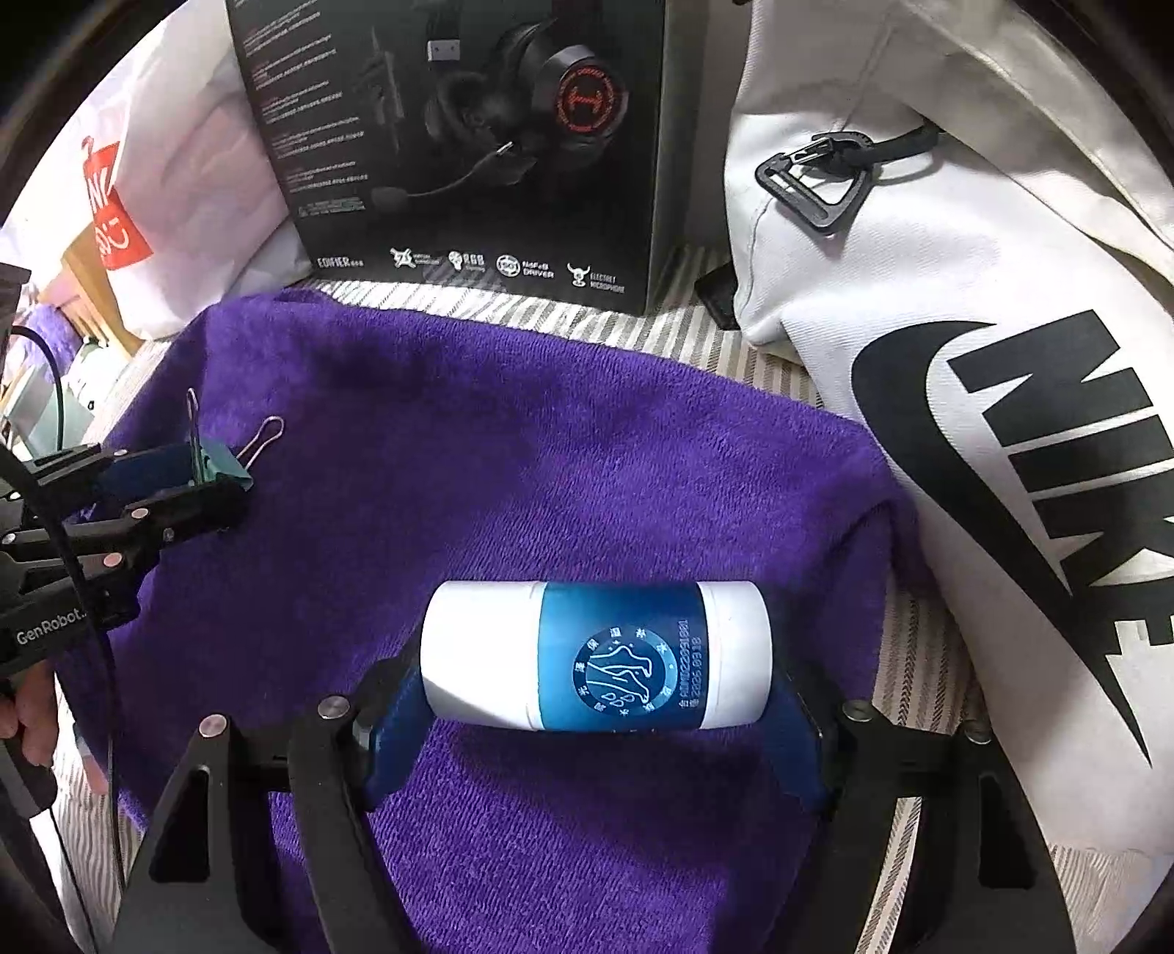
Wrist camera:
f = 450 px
[request] For a two-finger grasp, how wide is the blue label @ x=621, y=654 in centimeters? A rough figure will do. Number only.
[reply] 3
[request] Where along the depth axis is the blue label @ x=621, y=654, counting from the camera in centimeters? A rough figure will do. Number only.
[reply] 8
[request] If I drew a straight line from the blue label @ x=621, y=654 to the small white cap @ x=478, y=643, how long would it be in centimeters? A rough figure will do. Number only.
[reply] 3
